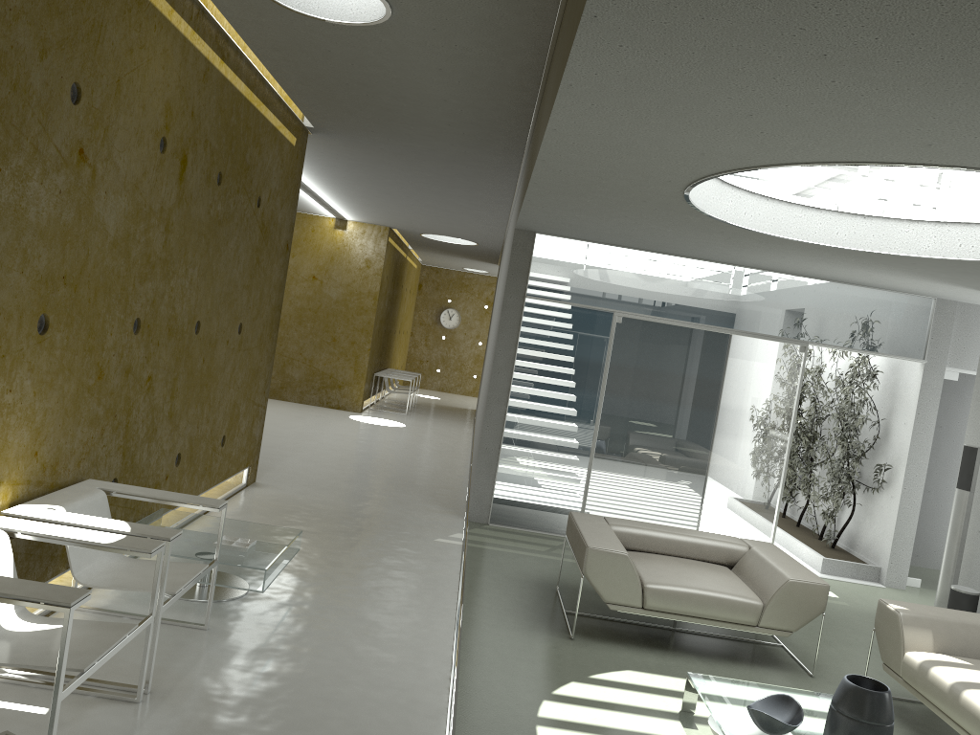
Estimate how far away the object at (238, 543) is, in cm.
480.8
